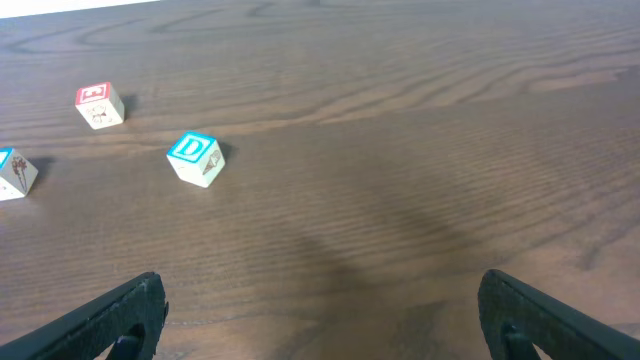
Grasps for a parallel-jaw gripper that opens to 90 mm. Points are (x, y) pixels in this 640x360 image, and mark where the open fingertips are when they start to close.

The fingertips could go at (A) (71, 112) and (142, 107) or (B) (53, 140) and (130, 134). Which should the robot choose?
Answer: A

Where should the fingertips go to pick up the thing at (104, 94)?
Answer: [[78, 118], [133, 106]]

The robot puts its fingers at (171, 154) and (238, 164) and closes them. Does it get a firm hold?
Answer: Yes

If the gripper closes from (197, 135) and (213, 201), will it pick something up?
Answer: Yes

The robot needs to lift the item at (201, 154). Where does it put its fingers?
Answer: [[171, 168], [225, 172]]

